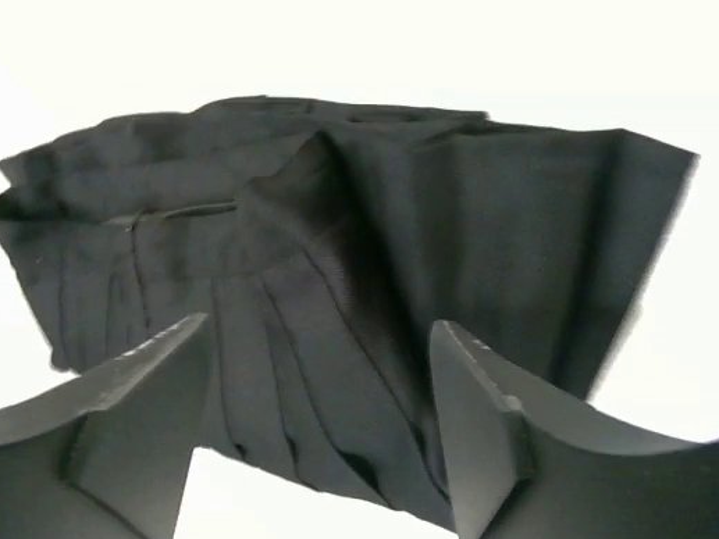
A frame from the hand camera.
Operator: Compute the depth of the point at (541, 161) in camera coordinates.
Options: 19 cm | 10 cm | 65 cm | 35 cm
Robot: 19 cm
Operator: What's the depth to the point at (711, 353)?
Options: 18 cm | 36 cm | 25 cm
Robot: 18 cm
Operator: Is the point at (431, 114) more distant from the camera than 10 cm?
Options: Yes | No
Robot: Yes
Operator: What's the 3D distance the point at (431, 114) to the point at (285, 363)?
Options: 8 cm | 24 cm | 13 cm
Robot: 13 cm
